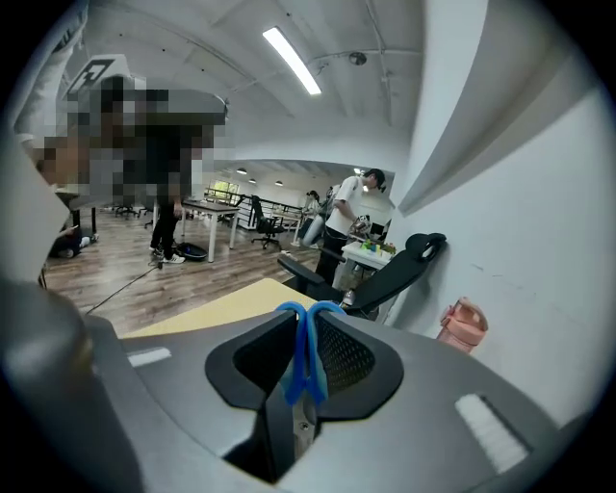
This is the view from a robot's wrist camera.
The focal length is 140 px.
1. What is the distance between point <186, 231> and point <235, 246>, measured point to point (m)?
Point <186, 231> and point <235, 246> sit about 1.29 metres from each other.
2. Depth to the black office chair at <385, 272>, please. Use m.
The camera depth at the black office chair at <385, 272> is 0.80 metres.
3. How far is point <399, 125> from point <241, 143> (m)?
Straight-line distance, point <399, 125> to point <241, 143>: 4.54 metres.
